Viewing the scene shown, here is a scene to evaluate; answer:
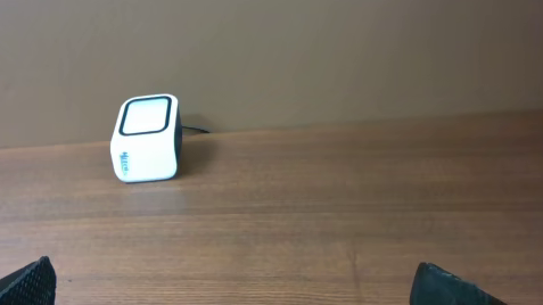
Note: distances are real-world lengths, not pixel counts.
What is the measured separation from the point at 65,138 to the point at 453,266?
2.055 feet

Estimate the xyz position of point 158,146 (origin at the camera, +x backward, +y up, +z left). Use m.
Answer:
(-0.486, 0.008, 0.153)

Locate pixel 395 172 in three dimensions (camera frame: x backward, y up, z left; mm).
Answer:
(-485, -25, -155)

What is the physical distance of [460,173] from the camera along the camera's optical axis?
47.3 centimetres

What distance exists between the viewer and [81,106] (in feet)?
2.011

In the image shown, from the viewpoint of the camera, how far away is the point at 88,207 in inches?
17.92

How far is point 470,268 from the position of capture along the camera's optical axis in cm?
34.0

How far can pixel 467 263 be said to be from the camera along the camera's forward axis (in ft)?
1.129

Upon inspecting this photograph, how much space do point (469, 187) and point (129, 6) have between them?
524 mm

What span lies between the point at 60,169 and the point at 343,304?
47.5 centimetres

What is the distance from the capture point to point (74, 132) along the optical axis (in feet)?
2.085

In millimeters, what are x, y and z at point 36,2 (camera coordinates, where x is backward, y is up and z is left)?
(-534, 234, 366)

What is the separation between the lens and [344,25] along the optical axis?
1.831ft

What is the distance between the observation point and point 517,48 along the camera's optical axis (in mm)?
576

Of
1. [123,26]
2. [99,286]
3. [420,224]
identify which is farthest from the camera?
[123,26]

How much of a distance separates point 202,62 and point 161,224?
0.922 ft

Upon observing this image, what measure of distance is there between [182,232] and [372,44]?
1.289 feet

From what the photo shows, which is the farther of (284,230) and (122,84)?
(122,84)

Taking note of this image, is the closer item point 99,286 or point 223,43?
point 99,286

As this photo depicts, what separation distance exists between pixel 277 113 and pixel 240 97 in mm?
67

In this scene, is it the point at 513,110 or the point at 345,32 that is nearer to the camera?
the point at 345,32

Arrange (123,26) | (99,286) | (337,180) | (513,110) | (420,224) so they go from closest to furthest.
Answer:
1. (99,286)
2. (420,224)
3. (337,180)
4. (123,26)
5. (513,110)

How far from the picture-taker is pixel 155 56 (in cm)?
57.6
